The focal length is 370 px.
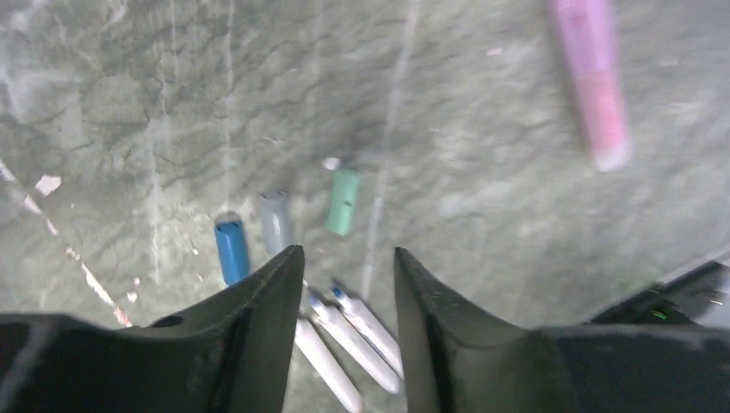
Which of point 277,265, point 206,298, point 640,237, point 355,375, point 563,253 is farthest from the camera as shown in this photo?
point 640,237

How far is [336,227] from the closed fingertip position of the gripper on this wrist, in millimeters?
46

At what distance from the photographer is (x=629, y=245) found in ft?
0.995

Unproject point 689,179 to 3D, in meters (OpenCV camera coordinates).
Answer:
(0.259, -0.023, 0.292)

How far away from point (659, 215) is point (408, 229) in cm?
23.3

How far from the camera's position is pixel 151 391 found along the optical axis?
0.057 meters

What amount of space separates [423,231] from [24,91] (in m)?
0.183

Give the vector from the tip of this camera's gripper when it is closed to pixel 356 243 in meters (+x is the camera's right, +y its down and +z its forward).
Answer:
(0.002, 0.002, 0.055)

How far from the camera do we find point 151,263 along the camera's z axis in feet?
0.550

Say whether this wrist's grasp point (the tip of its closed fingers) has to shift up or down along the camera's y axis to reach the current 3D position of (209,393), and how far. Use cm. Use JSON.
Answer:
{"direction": "down", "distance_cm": 2.0}

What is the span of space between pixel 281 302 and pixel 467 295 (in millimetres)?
63

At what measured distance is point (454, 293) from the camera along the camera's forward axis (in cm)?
9.4

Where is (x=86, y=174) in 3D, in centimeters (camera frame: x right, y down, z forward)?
(-10.8, -1.3, 14.3)

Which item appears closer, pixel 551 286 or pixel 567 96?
pixel 567 96

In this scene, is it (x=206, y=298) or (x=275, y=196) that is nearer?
(x=206, y=298)

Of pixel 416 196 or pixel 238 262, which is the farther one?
pixel 416 196

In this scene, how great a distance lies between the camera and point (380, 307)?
231 mm

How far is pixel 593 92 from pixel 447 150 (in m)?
0.087

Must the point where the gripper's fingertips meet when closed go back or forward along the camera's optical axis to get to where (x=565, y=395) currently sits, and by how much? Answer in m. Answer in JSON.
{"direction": "back", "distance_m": 0.106}

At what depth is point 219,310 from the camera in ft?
0.277

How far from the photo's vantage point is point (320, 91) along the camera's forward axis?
6.36 inches

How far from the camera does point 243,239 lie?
0.571 feet

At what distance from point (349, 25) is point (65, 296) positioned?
0.556 ft

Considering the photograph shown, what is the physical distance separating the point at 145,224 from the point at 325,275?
0.092 m

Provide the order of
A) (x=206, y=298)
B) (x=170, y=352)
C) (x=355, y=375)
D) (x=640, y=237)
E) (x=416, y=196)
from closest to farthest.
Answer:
(x=170, y=352), (x=206, y=298), (x=416, y=196), (x=355, y=375), (x=640, y=237)

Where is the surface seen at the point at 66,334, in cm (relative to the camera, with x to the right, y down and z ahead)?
(-3.2, 1.4, 4.0)

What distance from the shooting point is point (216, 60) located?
0.467 ft
